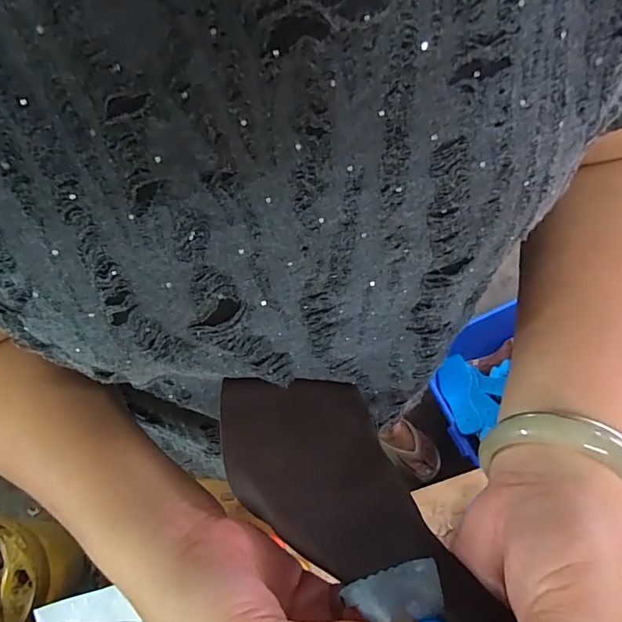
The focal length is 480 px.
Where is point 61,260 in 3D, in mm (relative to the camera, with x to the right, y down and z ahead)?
(-83, -16, 159)

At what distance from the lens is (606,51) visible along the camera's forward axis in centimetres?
17.3

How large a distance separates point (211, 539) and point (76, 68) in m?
0.183

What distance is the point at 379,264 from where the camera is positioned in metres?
0.199

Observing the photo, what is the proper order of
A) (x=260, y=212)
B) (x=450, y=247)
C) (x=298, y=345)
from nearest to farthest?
1. (x=260, y=212)
2. (x=450, y=247)
3. (x=298, y=345)

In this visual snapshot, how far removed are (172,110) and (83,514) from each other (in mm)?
183

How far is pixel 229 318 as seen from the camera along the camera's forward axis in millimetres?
186

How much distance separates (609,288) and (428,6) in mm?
163

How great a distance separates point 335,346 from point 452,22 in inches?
5.23

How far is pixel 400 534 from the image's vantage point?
0.221 metres

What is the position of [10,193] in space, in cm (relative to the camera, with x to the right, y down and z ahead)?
(-9.1, -3.4, 14.8)

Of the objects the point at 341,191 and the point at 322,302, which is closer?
the point at 341,191

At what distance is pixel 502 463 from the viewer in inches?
8.78

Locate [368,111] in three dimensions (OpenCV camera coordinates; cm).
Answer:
(1.8, -6.1, 16.7)

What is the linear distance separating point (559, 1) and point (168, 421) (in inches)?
12.04

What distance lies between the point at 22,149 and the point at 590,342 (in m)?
0.241

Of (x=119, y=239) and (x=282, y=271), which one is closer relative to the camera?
(x=119, y=239)

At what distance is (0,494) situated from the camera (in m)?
1.208

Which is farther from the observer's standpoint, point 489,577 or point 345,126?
point 489,577

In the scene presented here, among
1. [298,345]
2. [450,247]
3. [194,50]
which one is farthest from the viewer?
[298,345]

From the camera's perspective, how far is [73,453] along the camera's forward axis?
0.239 metres

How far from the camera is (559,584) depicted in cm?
15.2

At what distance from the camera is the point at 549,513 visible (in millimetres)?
176
